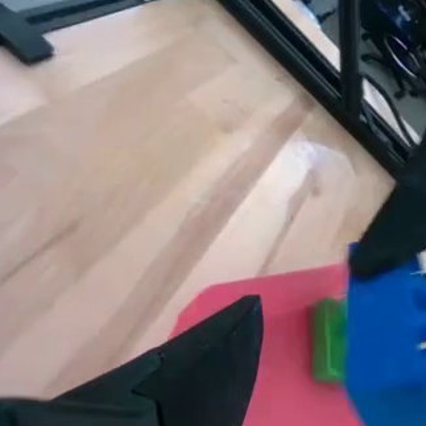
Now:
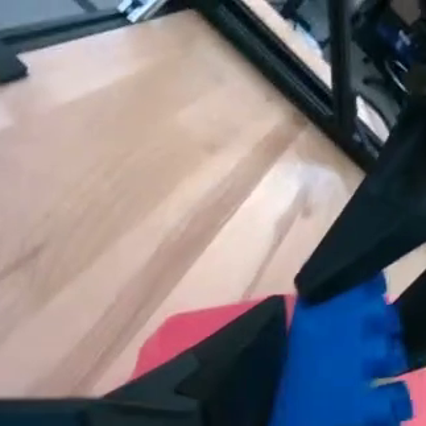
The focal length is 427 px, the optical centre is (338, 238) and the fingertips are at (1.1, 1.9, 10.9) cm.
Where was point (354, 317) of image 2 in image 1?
[400, 291]
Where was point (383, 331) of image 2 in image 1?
[424, 304]
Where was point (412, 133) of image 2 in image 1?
out of view
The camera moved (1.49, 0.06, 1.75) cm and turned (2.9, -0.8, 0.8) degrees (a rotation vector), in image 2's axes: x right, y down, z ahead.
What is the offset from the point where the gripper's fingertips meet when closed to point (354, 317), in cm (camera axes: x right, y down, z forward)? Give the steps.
In image 1: (400, 291)
Lens distortion: small
Without the rotation = (400, 291) rotated by (-2.9, 0.8, -0.8) degrees = (407, 312)
Shift in x = 407 - 354 = 53 px
Pixels from centre = 407 - 338 = 69 px
Depth = (focal length · move right - pixels from centre · move ahead) / shift = (427 · 1.49 - 69 · 1.75) / 53 = (636.23 - 120.75) / 53 = 515.48 / 53 = 9.7 cm
Right of the camera = (x - centre x) · depth / focal length = (354 - 338) · 9.7 / 427 = 0.4 cm
Down from the camera = (y - centre y) · depth / focal length = (317 - 238) · 9.7 / 427 = 1.8 cm
Offset = (right, down, depth) - fingertips = (0.4, 1.8, 9.7) - (1.1, 1.9, 10.9) = (-0.7, -0.1, -1.2) cm
Between the fingers? yes
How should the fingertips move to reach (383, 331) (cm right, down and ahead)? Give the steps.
In image 1: (424, 304)
Lens distortion: small
Without the rotation = (424, 304) rotated by (-2.9, 0.8, -0.8) degrees = (432, 325)
Shift in x = 432 - 383 = 49 px
Pixels from centre = 432 - 338 = 94 px
Depth = (focal length · move right - pixels from centre · move ahead) / shift = (427 · 1.49 - 94 · 1.75) / 49 = (636.23 - 164.5) / 49 = 471.73 / 49 = 9.6 cm
Right of the camera = (x - centre x) · depth / focal length = (383 - 338) · 9.6 / 427 = 1.0 cm
Down from the camera = (y - centre y) · depth / focal length = (331 - 238) · 9.6 / 427 = 2.1 cm
Offset = (right, down, depth) - fingertips = (1.0, 2.1, 9.6) - (1.1, 1.9, 10.9) = (-0.1, 0.2, -1.3) cm
Between the fingers? yes
